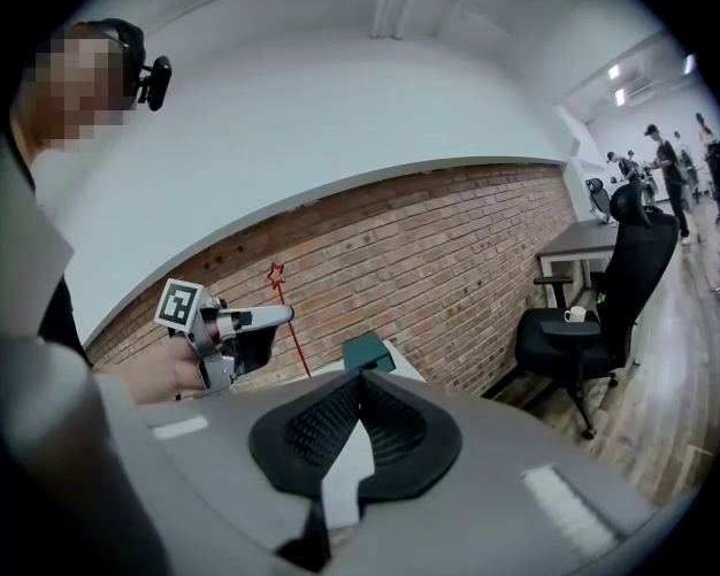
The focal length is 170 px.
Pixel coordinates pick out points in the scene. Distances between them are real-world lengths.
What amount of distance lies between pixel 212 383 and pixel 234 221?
22.80 inches

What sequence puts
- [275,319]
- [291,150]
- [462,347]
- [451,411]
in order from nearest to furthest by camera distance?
[451,411]
[275,319]
[291,150]
[462,347]

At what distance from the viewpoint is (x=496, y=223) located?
33.03 inches

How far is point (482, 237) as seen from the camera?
0.82 m

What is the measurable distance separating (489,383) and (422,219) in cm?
108.8

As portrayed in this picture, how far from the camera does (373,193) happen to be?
2.406ft

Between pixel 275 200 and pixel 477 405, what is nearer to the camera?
pixel 477 405

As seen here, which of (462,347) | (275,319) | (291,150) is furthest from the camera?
(462,347)

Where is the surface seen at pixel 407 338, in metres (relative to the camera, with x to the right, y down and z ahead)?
(0.222, 0.237, 0.777)

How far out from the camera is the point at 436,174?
0.78 meters

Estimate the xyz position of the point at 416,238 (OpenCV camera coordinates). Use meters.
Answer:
(0.265, -0.231, 0.769)

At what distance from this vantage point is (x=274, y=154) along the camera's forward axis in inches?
21.27

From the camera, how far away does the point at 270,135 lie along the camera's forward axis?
0.53 meters

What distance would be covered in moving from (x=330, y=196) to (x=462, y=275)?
29.44 inches

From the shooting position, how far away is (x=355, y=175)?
1.931ft

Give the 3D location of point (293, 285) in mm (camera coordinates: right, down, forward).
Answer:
(-277, -9, 701)

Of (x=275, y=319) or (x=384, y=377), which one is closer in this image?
(x=384, y=377)

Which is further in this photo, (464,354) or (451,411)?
(464,354)

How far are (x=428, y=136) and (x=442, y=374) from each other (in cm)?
119.2

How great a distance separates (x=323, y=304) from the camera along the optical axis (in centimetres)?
72.0

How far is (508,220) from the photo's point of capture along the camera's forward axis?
2.807 feet

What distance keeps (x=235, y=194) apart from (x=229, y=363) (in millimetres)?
639

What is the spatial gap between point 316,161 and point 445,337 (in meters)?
0.98
